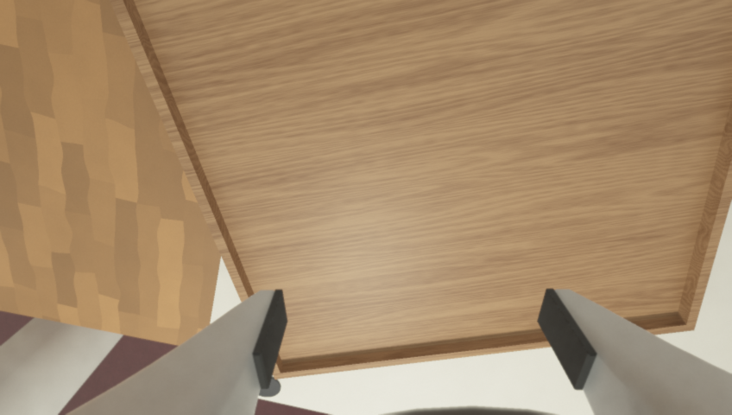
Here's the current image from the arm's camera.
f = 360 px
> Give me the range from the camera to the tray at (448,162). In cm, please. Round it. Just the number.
20
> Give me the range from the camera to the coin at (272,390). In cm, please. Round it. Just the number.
29
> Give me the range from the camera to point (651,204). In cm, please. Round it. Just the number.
21
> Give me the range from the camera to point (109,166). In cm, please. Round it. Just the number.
21
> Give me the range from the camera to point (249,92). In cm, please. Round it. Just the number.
18
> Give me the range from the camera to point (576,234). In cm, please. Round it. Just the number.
22
